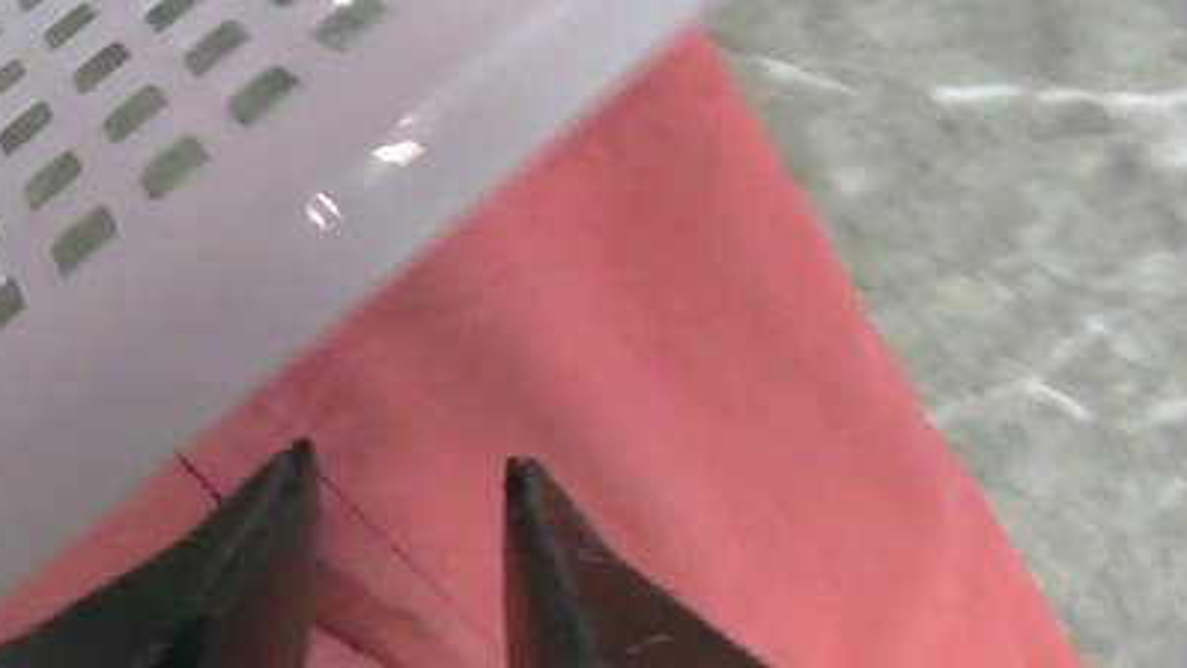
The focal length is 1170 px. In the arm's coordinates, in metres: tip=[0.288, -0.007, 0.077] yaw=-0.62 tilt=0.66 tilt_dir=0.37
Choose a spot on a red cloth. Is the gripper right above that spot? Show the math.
Red cloth: pixel (642, 320)
Where the gripper would land: (277, 322)
Gap right in the image ≈ 0.075 m
Gap up in the image ≈ -0.009 m
Image right, in the arm's axes = (cos(yaw), sin(yaw)) = (cos(-0.62), sin(-0.62)) = (0.814, -0.581)
Image up, in the arm's axes = (-sin(yaw), cos(yaw)) = (0.581, 0.814)
Move = gap right × image right + gap up × image up = 0.075 × (0.814, -0.581) + (-0.009) × (0.581, 0.814) = (0.056, -0.051) m
Goal = tip + move = (0.288, -0.007) + (0.056, -0.051) = (0.344, -0.058) m
Length of the move = √(0.056² + (-0.051)²) = 0.076 m
Lined up (within 0.02 m)? 0.076 ≥ 0.02, so no
